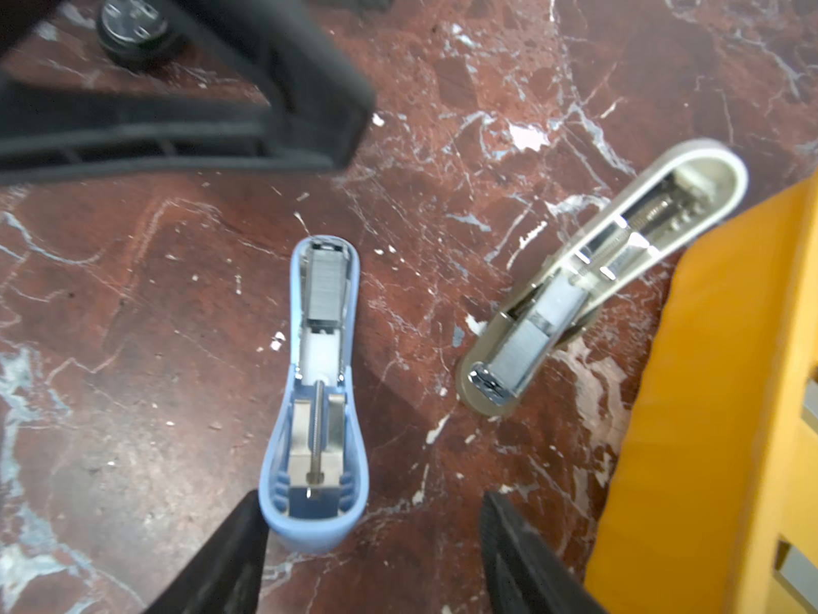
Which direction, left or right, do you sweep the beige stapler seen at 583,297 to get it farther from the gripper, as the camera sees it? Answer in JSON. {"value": "right"}
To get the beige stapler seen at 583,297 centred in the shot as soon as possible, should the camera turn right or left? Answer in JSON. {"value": "right"}
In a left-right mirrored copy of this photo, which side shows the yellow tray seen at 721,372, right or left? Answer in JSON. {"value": "left"}
